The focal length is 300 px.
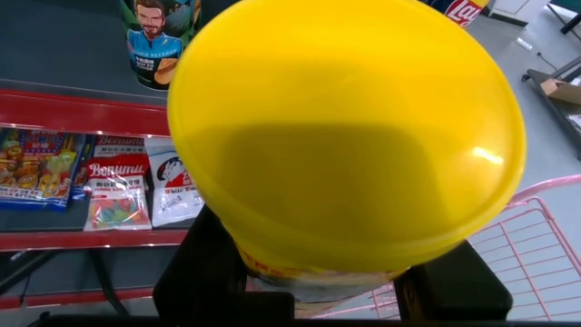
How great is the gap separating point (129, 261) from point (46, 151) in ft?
1.55

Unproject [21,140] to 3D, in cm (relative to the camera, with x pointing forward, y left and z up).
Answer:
(62.3, 56.5, 5.4)

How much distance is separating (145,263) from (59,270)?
23.3 cm

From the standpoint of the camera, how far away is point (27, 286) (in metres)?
0.85

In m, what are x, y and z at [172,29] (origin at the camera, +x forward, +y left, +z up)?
(0.281, 0.113, 0.130)

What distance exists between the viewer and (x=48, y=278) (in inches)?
34.29

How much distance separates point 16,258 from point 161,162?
1.824 feet

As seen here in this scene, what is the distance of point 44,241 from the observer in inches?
23.91

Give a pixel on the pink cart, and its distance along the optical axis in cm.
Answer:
[536, 236], 177.3 cm

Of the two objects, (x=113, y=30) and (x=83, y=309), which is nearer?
(x=113, y=30)

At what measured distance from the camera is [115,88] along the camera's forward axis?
1.066ft

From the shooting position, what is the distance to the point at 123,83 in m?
0.33

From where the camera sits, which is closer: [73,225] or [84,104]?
[84,104]

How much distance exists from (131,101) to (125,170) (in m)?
0.40

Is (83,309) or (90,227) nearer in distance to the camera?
(90,227)

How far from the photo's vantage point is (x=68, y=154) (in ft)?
2.14

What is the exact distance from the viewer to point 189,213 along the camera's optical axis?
69.0 cm

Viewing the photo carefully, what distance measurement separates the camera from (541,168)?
7.495ft
